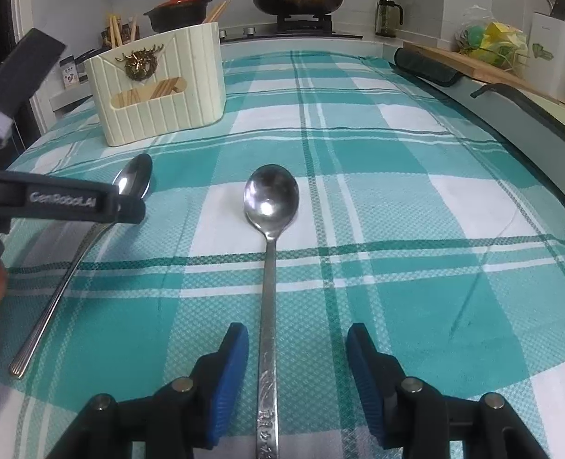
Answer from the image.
(1) Can you measure the flat-handle spoon @ (271, 230) to the kettle @ (387, 16)?
A. 180.7 centimeters
B. 119.0 centimeters
Solution: B
(2) Can you measure the spot at pixel (382, 398) to the spot at pixel (477, 179)?
A. 219.0 centimeters
B. 21.8 centimeters
C. 47.1 centimeters
D. 101.6 centimeters
Solution: B
(3) Can you measure the spot at pixel (71, 348) to the cloth-covered table @ (418, 156)?
A. 64.8 centimeters
B. 141.1 centimeters
C. 13.7 centimeters
D. 29.7 centimeters
Solution: D
